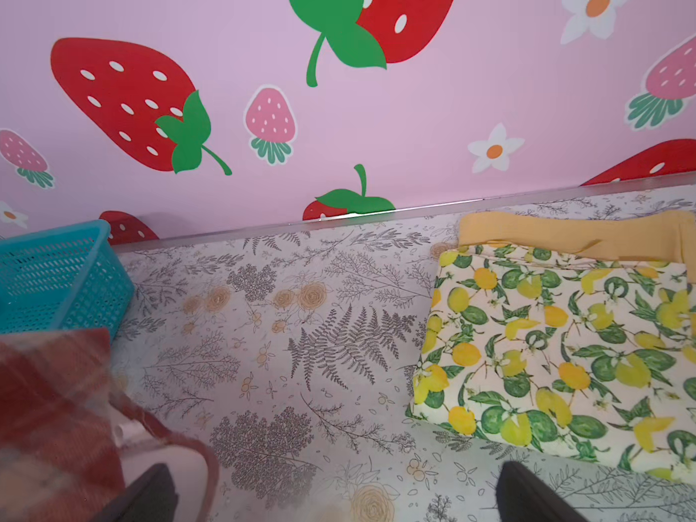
From the middle of the image, which direction, left or right, should a sideways sweep go so that it meets the lemon-print skirt on its way to the border? -> right
Would cropping away the right half of this picture keep the lemon-print skirt in view? -> no
